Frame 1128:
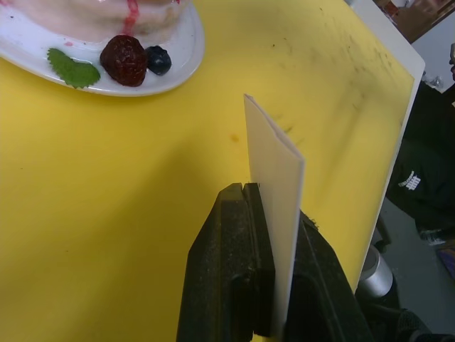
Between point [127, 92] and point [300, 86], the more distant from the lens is point [300, 86].
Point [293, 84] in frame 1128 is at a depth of 8.6 in.
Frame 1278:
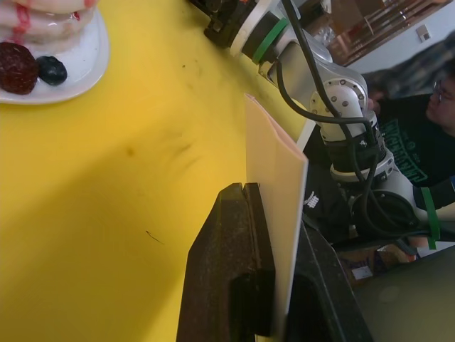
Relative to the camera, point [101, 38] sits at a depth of 6.8 in.
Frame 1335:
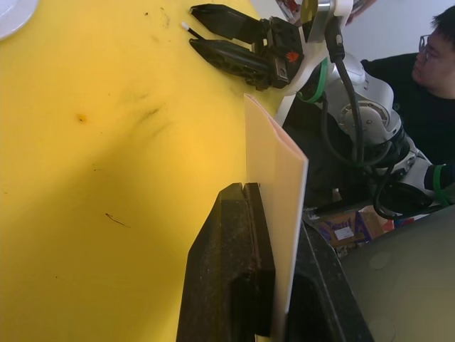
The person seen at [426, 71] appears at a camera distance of 33.6 in.
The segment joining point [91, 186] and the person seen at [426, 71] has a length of 41.1 in.
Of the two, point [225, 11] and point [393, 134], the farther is point [393, 134].
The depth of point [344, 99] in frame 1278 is 10.9 in.
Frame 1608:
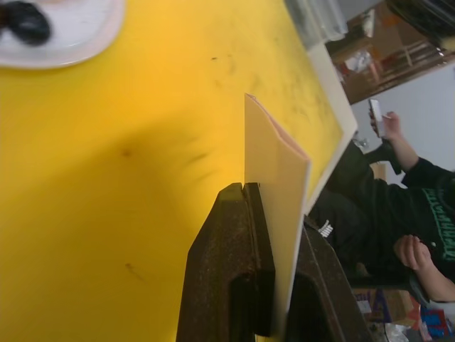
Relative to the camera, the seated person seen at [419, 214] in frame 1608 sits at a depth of 34.4 in.
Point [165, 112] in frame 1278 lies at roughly 8.1 in from the camera.
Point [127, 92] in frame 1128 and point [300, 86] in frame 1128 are 5.8 in apart.
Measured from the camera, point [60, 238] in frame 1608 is 3.8 in away.
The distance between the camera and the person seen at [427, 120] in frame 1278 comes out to 36.2 in.
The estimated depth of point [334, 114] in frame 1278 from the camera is 11.0 in.
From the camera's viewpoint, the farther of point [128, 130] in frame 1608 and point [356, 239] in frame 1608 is point [356, 239] in frame 1608.
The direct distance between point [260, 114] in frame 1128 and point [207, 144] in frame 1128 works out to 2.8 in.
